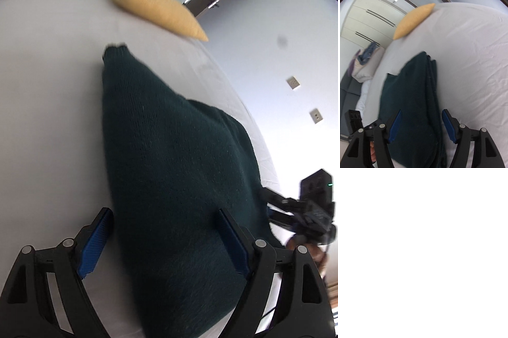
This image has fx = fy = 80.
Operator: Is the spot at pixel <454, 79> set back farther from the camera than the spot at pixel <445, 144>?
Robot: yes
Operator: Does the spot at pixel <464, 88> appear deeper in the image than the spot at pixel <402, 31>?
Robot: no
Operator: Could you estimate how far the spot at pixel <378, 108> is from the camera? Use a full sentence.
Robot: Relative to the camera, the spot at pixel <378, 108> sits at a depth of 39.2 centimetres.
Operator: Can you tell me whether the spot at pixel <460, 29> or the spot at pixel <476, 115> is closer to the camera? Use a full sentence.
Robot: Looking at the spot at pixel <460, 29> and the spot at pixel <476, 115>, what sits nearer the lens is the spot at pixel <476, 115>.
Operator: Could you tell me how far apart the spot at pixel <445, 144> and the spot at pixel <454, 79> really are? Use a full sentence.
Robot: The vector from the spot at pixel <445, 144> to the spot at pixel <454, 79> has a length of 11.5 centimetres.
